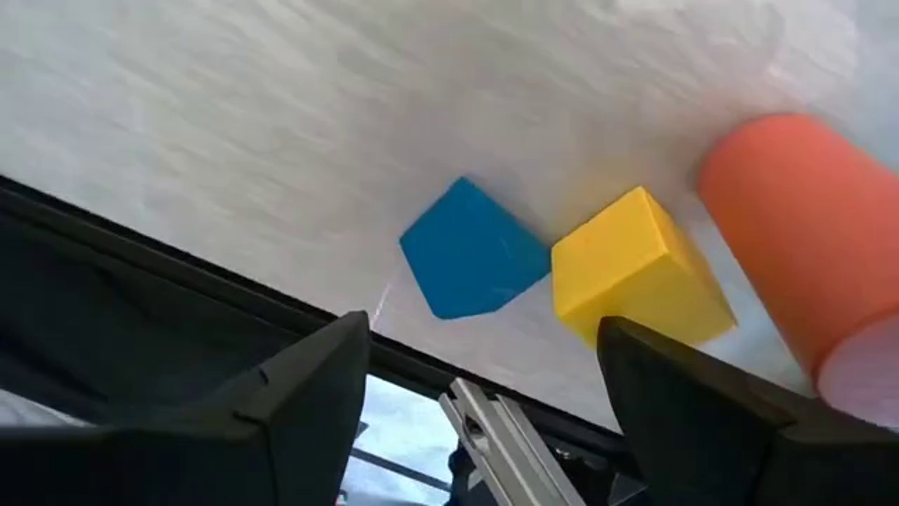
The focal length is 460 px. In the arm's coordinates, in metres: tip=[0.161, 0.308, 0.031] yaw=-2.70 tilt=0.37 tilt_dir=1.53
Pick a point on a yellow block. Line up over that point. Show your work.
Yellow block: at (641, 269)
Spot straight below the gripper: (497, 295)
Offset right in the image ≈ 0.028 m
Offset up in the image ≈ 0.023 m
Image right, in the arm's axes = (cos(yaw), sin(yaw)) = (cos(-2.70), sin(-2.70)) = (-0.904, -0.427)
Image up, in the arm's axes = (-sin(yaw), cos(yaw)) = (0.427, -0.904)
Move = offset right × image right + offset up × image up = 0.028 × (-0.904, -0.427) + 0.023 × (0.427, -0.904) = (-0.015, -0.033) m
New position = tip + move = (0.161, 0.308) + (-0.015, -0.033) = (0.146, 0.275) m
Length of the move = √((-0.015)² + (-0.033)²) = 0.036 m
Lined up to begin with (within 0.02 m)? 0.036 ≥ 0.02, so no
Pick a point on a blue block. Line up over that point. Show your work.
Blue block: at (471, 252)
Spot straight below the gripper: (497, 295)
Offset right in the image ≈ -0.008 m
Offset up in the image ≈ 0.008 m
Image right, in the arm's axes = (cos(yaw), sin(yaw)) = (cos(-2.70), sin(-2.70)) = (-0.904, -0.427)
Image up, in the arm's axes = (-sin(yaw), cos(yaw)) = (0.427, -0.904)
Move = offset right × image right + offset up × image up = -0.008 × (-0.904, -0.427) + 0.008 × (0.427, -0.904) = (0.011, -0.004) m
New position = tip + move = (0.161, 0.308) + (0.011, -0.004) = (0.172, 0.304) m
Length of the move = √(0.011² + (-0.004)²) = 0.012 m
Lined up to begin with (within 0.02 m)? 0.012 < 0.02, so yes
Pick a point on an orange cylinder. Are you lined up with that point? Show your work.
Orange cylinder: at (802, 232)
Spot straight below the gripper: (497, 295)
Offset right in the image ≈ 0.052 m
Offset up in the image ≈ 0.036 m
Image right, in the arm's axes = (cos(yaw), sin(yaw)) = (cos(-2.70), sin(-2.70)) = (-0.904, -0.427)
Image up, in the arm's axes = (-sin(yaw), cos(yaw)) = (0.427, -0.904)
Move = offset right × image right + offset up × image up = 0.052 × (-0.904, -0.427) + 0.036 × (0.427, -0.904) = (-0.032, -0.055) m
New position = tip + move = (0.161, 0.308) + (-0.032, -0.055) = (0.129, 0.253) m
Length of the move = √((-0.032)² + (-0.055)²) = 0.064 m
Lined up (within 0.02 m)? 0.064 ≥ 0.02, so no
